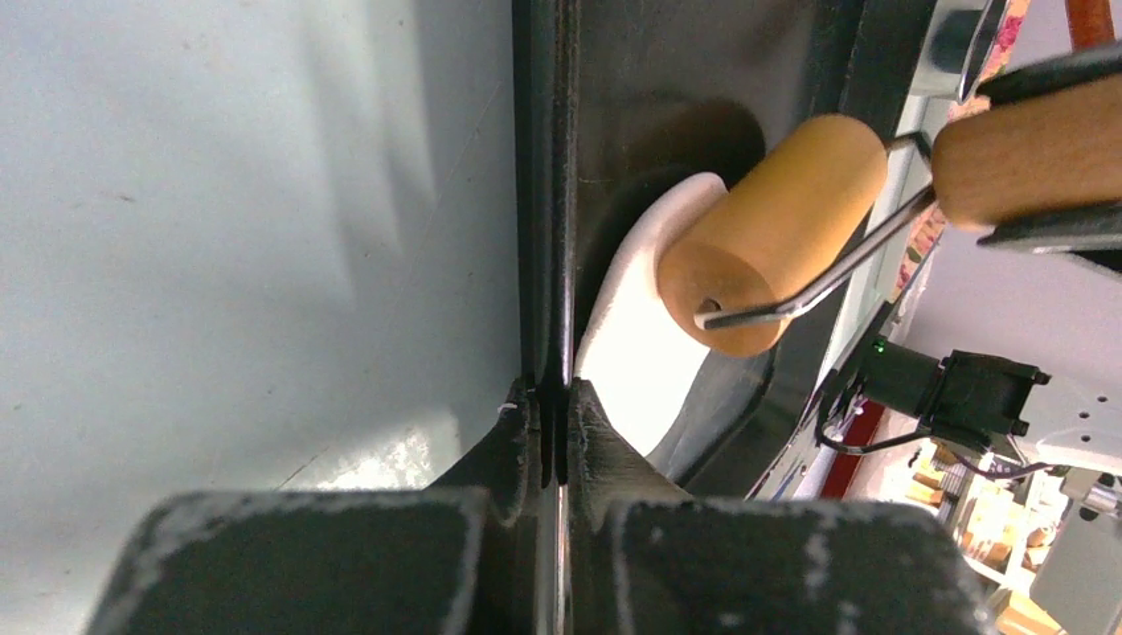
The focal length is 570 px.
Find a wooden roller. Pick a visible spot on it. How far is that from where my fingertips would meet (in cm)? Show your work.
Where the fingertips would meet: at (558, 391), depth: about 14.9 cm
Wooden roller: at (1026, 158), depth: about 12.7 cm
Forward = object depth - fingertip depth = 12.7 - 14.9 = -2.2 cm
Right of the fingertips: about 10.6 cm
Down from the fingertips: about -5.5 cm
Distance = sqrt(forward^2 + right^2 + down^2) = sqrt((-2.2)^2 + 10.6^2 + (-5.5)^2) = 12.1 cm
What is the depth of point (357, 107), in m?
0.09
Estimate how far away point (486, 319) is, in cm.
13.4
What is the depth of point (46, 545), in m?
0.08
